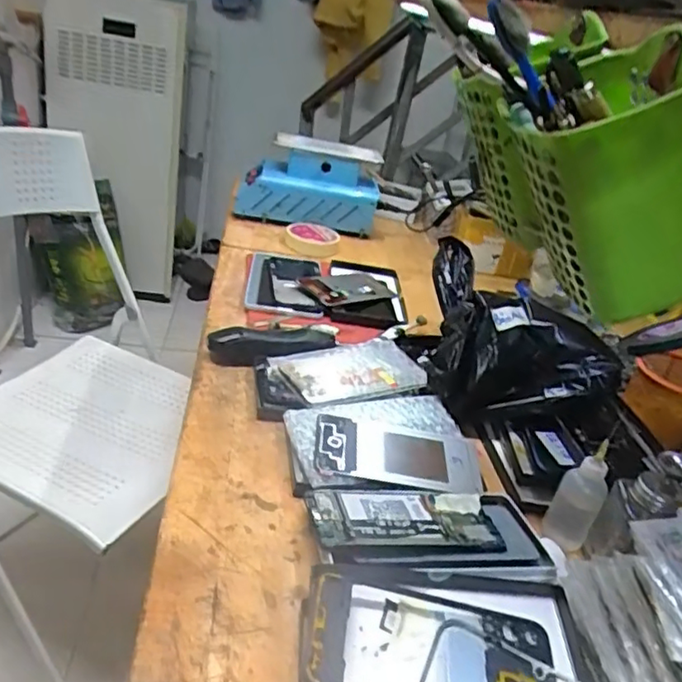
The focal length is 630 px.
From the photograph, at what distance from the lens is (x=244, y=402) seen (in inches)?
24.69

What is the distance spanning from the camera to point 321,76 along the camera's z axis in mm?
1456

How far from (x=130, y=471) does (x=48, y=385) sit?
0.25 metres

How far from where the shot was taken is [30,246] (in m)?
1.70

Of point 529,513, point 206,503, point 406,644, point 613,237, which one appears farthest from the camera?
point 529,513

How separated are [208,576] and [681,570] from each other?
0.30 meters

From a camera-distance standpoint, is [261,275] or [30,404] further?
[30,404]

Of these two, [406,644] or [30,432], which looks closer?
[406,644]

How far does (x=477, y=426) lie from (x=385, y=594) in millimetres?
262

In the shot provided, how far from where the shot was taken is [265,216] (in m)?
1.03

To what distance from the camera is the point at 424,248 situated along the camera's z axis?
1.01 metres

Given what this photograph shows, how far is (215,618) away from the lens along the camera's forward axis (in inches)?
16.49

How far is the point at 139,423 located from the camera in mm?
1002

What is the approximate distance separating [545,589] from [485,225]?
24.80 inches

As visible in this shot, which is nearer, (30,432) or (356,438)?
(356,438)

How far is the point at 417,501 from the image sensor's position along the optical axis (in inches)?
20.48

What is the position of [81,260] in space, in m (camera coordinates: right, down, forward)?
(-0.707, -0.219, 1.717)

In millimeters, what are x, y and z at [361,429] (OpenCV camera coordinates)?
(19, 82, 583)

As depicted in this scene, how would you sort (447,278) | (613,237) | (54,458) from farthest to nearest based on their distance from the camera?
(54,458), (447,278), (613,237)

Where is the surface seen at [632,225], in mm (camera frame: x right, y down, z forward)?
(141, -56, 305)

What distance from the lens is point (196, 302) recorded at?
205.3 centimetres

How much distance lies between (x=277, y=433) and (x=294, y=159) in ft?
1.74

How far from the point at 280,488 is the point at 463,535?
154 millimetres
